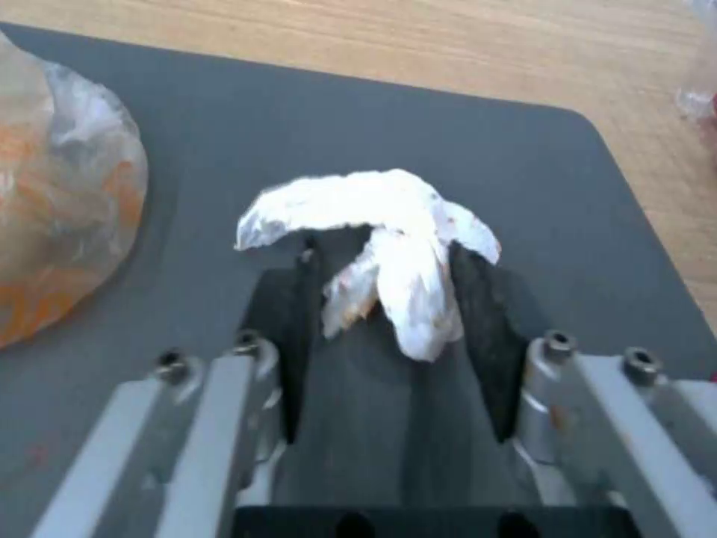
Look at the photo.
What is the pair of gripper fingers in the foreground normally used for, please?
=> Grasping and holding objects
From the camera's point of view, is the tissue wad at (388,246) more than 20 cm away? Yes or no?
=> No.
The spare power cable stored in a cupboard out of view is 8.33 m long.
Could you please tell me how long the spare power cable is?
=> The spare power cable is 8.33 m long.
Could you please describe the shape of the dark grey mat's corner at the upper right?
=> Rounded
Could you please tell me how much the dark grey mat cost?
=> I'm sorry, but I can't tell the mat's price from a photo.
